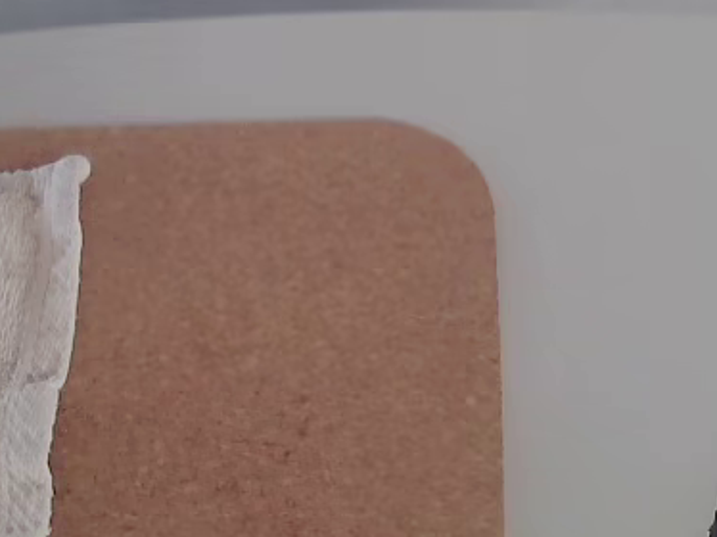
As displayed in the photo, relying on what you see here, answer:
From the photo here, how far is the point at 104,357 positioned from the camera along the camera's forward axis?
320 millimetres

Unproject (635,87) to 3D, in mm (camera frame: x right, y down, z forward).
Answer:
(105, -68, 381)

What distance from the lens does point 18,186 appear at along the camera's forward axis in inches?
14.01

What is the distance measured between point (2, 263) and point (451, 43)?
185 millimetres

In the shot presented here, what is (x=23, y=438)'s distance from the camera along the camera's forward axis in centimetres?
30.5

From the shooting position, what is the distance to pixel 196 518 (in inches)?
11.48

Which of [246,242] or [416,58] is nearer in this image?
[246,242]

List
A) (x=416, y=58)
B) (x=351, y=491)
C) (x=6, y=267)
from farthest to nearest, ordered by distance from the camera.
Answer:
(x=416, y=58)
(x=6, y=267)
(x=351, y=491)

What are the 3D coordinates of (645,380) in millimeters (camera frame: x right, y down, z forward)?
(89, 35, 315)

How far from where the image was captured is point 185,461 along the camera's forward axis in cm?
30.1

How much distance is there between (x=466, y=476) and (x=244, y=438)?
0.214ft

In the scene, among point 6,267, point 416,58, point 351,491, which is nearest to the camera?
point 351,491

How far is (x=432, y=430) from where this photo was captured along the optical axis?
303 mm

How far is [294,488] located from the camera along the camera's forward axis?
0.295 metres

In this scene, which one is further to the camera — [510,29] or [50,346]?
[510,29]

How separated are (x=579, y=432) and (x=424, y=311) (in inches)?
2.40

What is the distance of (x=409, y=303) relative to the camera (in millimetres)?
326

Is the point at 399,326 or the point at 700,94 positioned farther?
the point at 700,94

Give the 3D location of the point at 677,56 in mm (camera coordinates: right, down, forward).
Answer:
(126, -83, 390)

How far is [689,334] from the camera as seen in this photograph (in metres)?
0.323

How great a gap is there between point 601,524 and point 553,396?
0.044 metres

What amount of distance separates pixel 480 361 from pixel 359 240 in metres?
0.057
